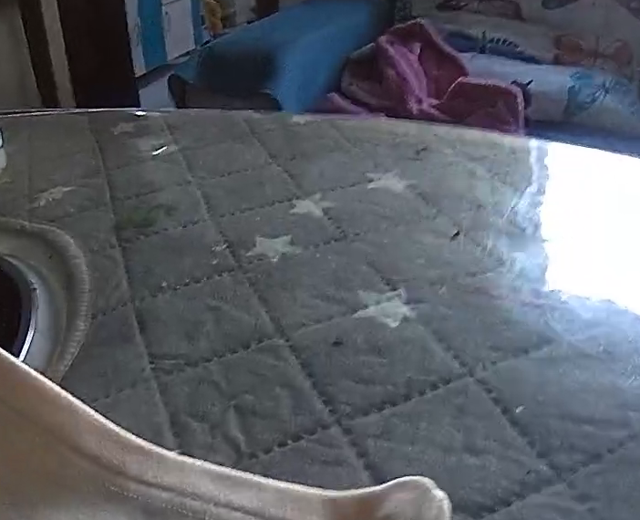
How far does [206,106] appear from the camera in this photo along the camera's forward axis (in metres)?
1.24

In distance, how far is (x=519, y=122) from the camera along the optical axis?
1261 millimetres

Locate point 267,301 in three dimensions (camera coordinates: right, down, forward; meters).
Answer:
(-0.022, 0.017, 0.289)

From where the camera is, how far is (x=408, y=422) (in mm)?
221

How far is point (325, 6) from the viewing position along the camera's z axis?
5.135 feet

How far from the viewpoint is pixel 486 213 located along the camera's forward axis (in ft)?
1.14

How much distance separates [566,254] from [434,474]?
154 mm

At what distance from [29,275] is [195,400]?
150 millimetres

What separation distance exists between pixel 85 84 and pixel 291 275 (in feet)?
7.97

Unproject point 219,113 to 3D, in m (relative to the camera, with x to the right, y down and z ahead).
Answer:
(-0.078, -0.115, 0.517)

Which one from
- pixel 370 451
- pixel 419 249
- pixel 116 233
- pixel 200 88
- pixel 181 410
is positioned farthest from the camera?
pixel 200 88

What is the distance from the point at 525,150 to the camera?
42.1cm

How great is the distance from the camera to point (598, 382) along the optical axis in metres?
0.23

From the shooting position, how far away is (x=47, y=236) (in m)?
0.37

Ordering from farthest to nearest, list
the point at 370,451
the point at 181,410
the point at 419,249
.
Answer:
the point at 419,249
the point at 181,410
the point at 370,451

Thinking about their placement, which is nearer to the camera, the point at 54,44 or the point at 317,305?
the point at 317,305

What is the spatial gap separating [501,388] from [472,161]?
0.20 metres

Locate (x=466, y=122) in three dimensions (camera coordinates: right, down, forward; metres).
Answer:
(0.271, -0.269, 1.265)

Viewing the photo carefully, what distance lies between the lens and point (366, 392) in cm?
23.5

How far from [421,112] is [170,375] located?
110.0 cm

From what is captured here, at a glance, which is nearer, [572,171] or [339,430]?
[339,430]

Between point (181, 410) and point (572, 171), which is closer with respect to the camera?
point (181, 410)

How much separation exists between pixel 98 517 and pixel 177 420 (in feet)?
0.22
